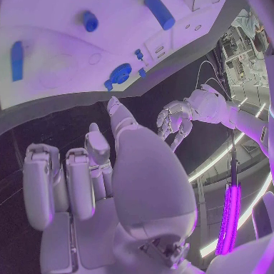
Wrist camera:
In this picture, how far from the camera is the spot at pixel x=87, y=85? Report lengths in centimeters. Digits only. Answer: 19
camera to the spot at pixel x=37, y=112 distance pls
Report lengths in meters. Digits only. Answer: 0.12
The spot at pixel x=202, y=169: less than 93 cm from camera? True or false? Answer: false
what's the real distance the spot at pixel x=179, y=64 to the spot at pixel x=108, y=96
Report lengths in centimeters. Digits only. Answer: 43
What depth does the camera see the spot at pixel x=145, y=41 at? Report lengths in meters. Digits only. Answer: 0.17
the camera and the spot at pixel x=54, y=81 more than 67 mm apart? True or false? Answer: true
